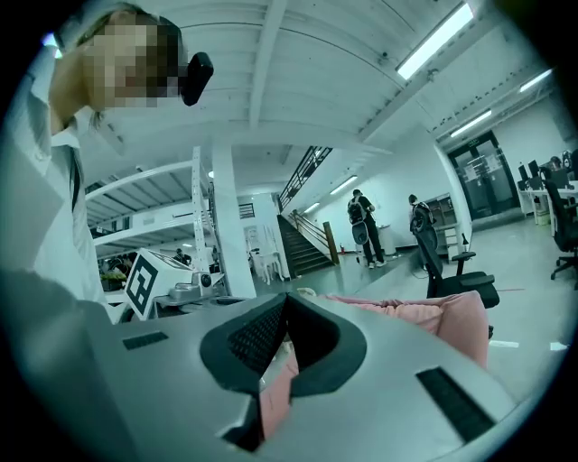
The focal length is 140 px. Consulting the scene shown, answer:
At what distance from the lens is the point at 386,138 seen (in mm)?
2338

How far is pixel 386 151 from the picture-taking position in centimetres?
257.3

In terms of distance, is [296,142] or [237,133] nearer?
[237,133]

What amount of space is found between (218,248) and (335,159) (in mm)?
3322

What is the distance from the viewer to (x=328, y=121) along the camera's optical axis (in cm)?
185.3

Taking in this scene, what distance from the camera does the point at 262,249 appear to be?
364.5 centimetres

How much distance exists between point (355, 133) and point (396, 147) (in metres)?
1.388

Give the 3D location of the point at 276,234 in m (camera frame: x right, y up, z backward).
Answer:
(-0.322, -0.177, -3.521)

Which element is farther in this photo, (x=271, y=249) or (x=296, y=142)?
(x=271, y=249)

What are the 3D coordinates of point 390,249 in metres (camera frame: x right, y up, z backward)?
(2.541, -0.555, -2.917)

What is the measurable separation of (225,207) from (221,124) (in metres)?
1.270

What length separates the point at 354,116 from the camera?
1771 millimetres

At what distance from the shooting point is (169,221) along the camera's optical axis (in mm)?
718

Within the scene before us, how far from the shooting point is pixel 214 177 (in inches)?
52.40

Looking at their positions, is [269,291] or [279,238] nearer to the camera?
[269,291]

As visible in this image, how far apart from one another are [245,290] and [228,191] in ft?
3.326

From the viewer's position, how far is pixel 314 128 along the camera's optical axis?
194.0 centimetres
